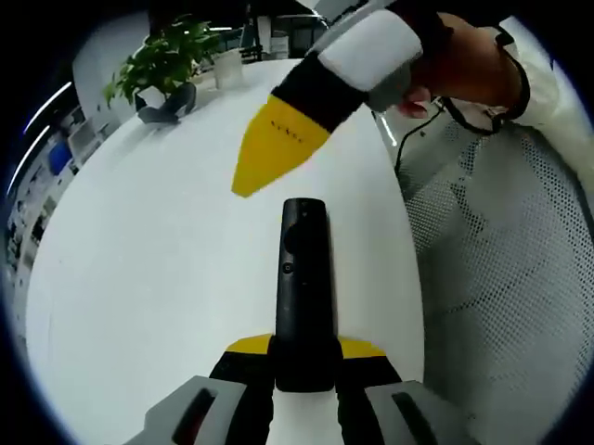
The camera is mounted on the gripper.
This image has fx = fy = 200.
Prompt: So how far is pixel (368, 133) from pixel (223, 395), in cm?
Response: 33.2 cm.

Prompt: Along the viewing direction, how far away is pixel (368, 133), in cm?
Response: 26.5 cm.

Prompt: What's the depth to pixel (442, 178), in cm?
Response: 17.5 cm.

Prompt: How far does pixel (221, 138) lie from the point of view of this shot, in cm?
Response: 26.7 cm.

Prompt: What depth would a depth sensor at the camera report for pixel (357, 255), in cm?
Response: 15.7 cm.

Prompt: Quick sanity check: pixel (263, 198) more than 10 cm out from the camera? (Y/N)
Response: Y.

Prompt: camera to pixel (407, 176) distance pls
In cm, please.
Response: 21.5 cm.

